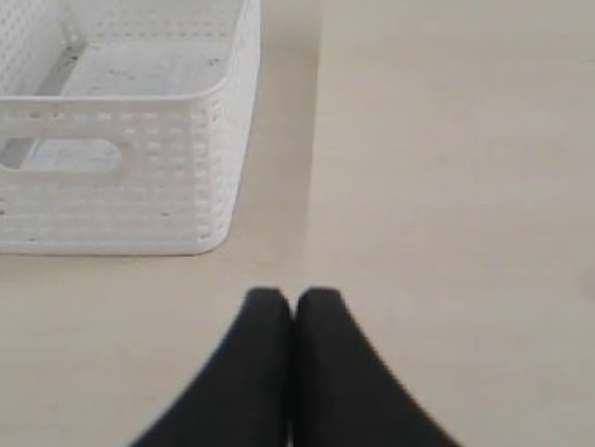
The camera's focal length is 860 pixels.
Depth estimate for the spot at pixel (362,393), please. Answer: About 3.5 in.
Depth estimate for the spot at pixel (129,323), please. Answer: About 14.3 in.
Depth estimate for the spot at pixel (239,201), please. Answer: About 16.7 in.
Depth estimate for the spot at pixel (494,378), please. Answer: About 13.3 in.
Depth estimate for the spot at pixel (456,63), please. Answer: About 20.3 in.
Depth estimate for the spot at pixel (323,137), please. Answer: About 18.2 in.
